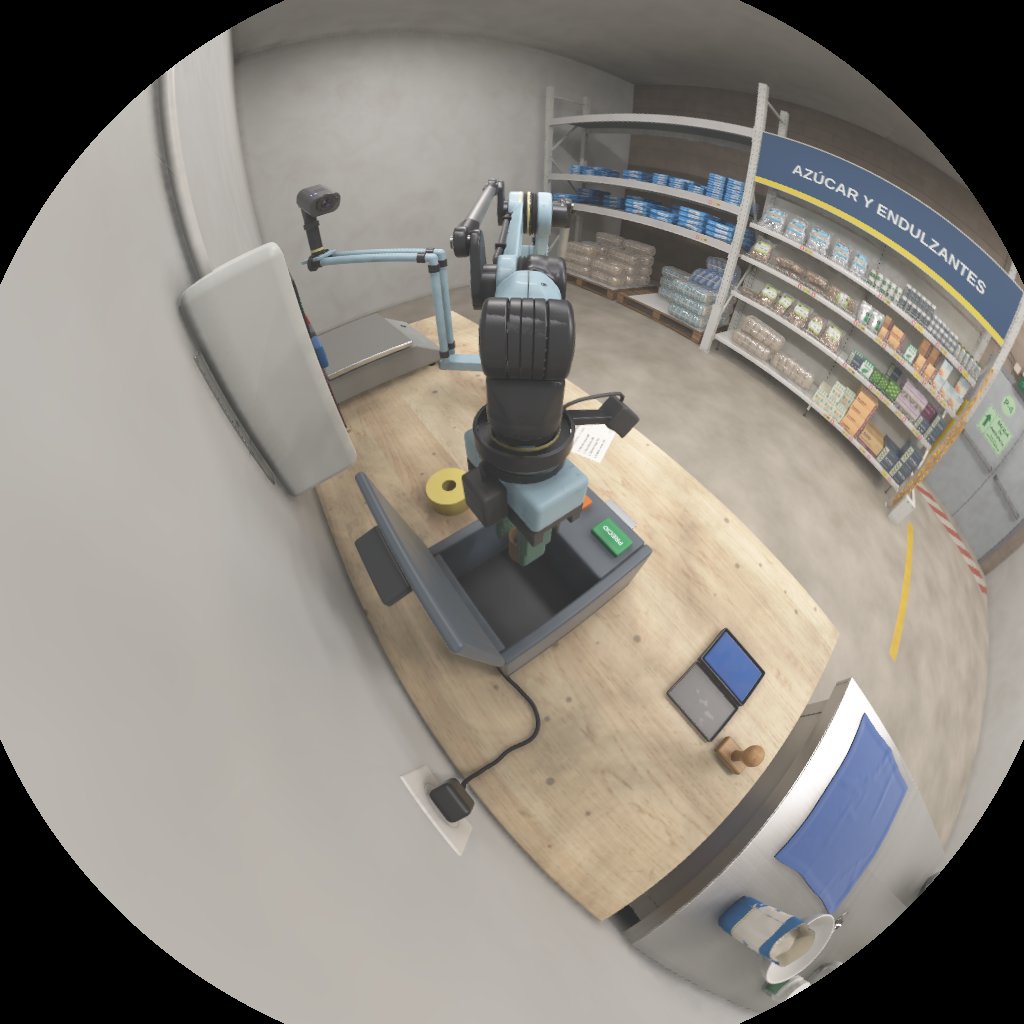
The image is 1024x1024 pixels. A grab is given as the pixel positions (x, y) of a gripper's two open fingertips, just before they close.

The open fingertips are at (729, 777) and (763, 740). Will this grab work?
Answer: Yes

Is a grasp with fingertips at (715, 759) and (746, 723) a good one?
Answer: No

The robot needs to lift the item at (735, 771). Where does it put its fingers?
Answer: [[730, 775], [758, 736]]

